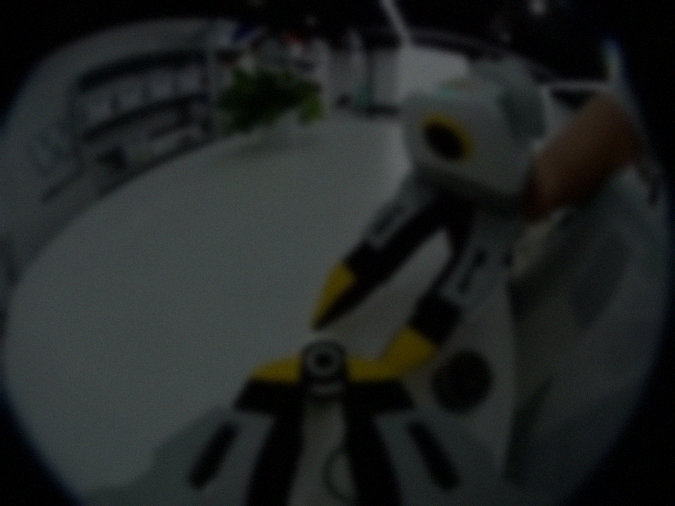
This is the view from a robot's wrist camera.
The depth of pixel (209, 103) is 195.5 centimetres.
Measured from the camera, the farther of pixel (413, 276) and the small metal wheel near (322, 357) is pixel (413, 276).
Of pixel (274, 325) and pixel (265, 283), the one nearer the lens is pixel (274, 325).
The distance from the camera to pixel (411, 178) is 14.7 centimetres.
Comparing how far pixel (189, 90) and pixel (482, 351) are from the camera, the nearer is pixel (482, 351).
